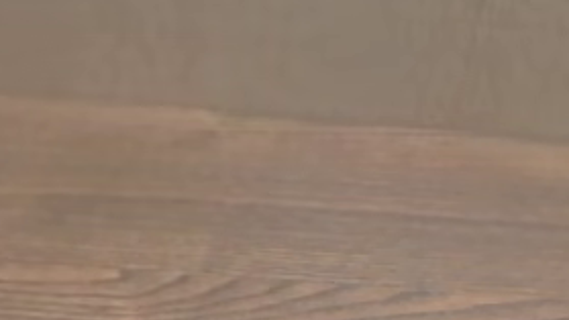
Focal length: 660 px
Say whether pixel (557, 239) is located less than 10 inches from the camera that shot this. nope
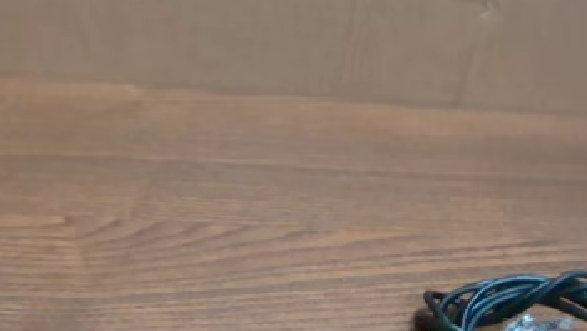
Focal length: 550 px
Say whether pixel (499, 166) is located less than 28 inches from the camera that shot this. yep
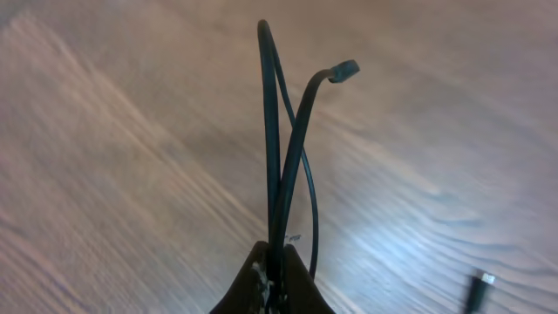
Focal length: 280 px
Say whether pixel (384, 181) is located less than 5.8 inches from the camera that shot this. nope
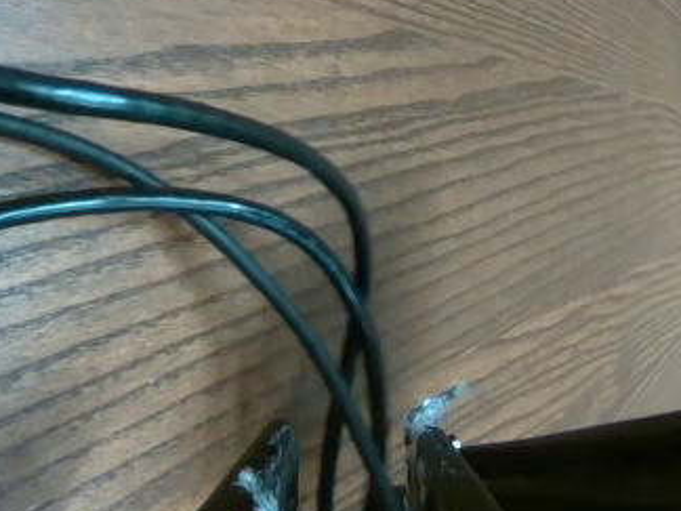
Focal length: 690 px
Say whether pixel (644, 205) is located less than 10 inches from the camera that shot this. nope
